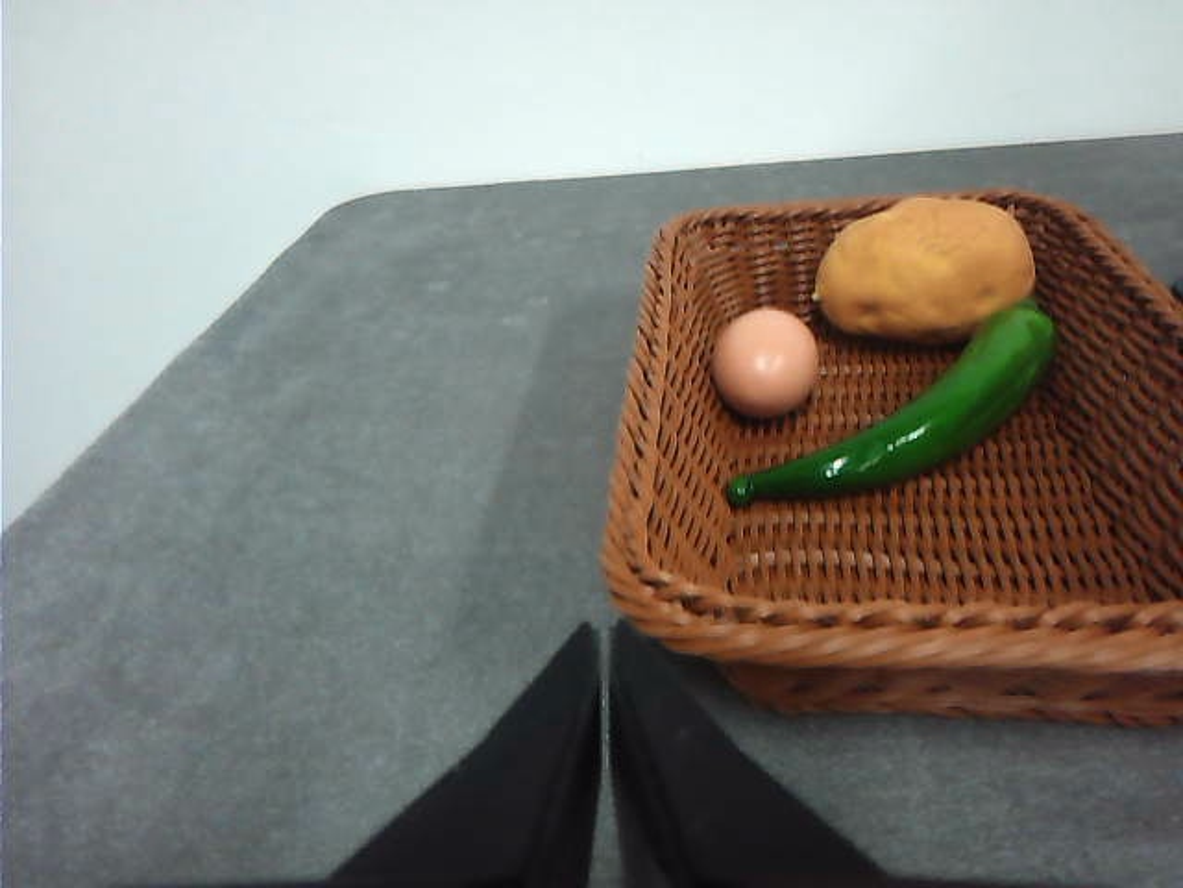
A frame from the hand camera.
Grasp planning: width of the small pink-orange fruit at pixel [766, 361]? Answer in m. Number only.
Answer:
0.04
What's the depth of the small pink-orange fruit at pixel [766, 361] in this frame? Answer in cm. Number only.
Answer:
33
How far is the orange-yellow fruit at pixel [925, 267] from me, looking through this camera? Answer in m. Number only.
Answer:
0.36
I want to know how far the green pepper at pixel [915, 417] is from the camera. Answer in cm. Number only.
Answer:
30
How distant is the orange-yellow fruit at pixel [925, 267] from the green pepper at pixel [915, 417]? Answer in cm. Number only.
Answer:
9
